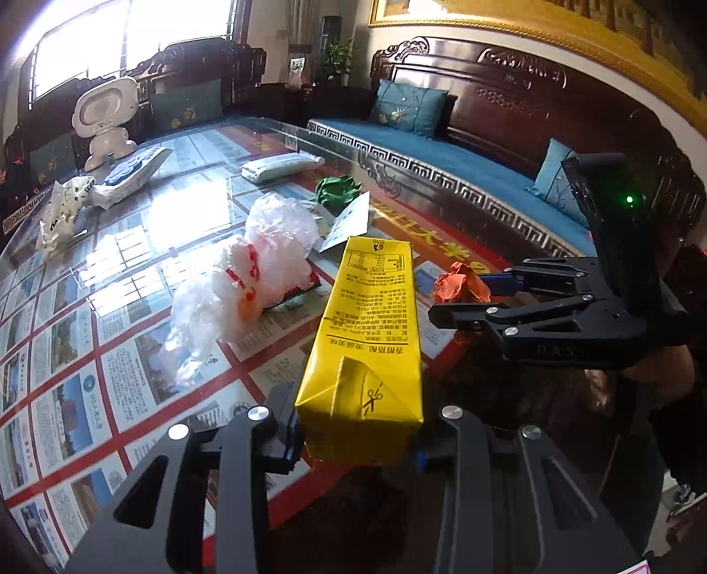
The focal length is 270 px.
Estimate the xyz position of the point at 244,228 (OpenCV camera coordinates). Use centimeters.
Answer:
(-12.0, -7.2, 27.3)

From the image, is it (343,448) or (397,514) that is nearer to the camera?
(343,448)

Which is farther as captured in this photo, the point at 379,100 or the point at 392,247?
the point at 379,100

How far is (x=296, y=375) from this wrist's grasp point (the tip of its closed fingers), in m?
0.05

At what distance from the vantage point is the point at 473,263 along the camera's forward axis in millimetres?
278

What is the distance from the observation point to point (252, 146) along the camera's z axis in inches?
21.20

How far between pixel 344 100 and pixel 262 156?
48.61 inches

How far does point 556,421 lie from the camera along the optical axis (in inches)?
5.84

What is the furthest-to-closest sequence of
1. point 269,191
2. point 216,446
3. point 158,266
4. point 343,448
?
point 269,191
point 158,266
point 343,448
point 216,446

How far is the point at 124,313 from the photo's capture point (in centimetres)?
16.9

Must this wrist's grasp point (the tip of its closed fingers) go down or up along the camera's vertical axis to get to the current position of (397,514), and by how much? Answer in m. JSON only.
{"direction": "down", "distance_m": 0.080}

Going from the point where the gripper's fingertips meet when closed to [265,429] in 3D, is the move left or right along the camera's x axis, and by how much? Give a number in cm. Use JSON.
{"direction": "left", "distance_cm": 2.6}

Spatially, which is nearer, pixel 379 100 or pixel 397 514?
pixel 397 514

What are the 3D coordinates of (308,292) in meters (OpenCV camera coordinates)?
(-0.037, -0.002, 0.215)

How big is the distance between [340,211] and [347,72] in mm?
1979

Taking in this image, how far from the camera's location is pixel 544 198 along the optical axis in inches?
33.24

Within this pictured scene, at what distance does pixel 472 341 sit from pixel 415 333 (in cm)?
12.8

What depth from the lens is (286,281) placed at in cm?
17.6

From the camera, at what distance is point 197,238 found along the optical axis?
0.828 ft

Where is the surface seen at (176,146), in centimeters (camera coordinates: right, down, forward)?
(-51.3, -42.7, 56.8)

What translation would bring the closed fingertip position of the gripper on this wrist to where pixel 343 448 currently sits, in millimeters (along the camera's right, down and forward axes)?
(-4, 17, -49)

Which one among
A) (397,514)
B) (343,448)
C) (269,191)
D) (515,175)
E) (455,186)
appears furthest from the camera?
(515,175)

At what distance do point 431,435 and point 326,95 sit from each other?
5.559ft

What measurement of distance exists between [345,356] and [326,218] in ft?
0.73

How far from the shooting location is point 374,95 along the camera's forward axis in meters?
1.40

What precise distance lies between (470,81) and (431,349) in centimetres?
153.2

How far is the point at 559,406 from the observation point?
0.16 m
